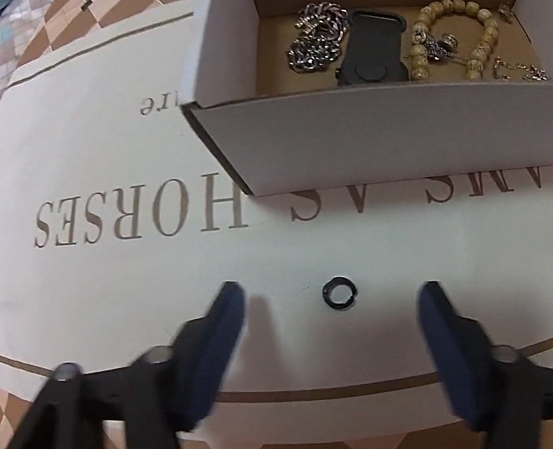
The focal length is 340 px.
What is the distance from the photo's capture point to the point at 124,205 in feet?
0.544

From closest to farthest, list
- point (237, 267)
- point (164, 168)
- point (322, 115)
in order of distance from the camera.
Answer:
point (322, 115) < point (237, 267) < point (164, 168)

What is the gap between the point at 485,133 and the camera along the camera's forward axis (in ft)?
0.327

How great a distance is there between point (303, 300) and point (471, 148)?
0.295ft

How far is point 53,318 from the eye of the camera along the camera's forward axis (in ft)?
0.521

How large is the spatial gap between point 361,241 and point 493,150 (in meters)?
0.066

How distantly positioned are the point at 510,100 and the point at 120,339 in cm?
18.6

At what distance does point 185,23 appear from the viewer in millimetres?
196

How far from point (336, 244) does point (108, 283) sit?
4.48 inches

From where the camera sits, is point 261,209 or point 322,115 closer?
point 322,115

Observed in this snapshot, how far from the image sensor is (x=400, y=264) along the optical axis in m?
0.133

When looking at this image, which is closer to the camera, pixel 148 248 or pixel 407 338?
pixel 407 338

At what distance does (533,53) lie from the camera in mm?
142

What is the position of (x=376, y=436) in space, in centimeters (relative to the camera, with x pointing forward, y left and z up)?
(11.6, -3.7, -8.8)

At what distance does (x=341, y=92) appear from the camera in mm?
80

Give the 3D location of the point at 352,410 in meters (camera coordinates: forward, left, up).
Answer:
(0.121, -0.028, -0.076)

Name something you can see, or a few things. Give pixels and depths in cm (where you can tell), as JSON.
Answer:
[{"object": "open white cardboard box", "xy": [428, 130], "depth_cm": 10.0}, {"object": "wooden bead bracelet", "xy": [456, 36]}, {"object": "silver chain", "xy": [317, 41]}, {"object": "cream tablecloth", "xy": [117, 265], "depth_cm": 15.8}]

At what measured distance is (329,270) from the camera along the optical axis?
138mm
